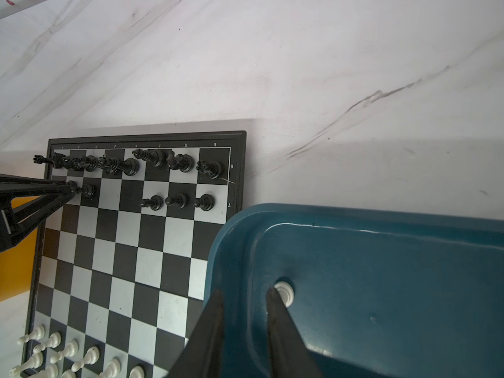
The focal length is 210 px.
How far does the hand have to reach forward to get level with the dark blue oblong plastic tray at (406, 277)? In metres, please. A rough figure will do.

Approximately 0.05 m.

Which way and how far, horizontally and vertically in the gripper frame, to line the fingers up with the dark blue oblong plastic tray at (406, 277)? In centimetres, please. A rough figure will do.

Shift 13 cm to the right and 5 cm down.

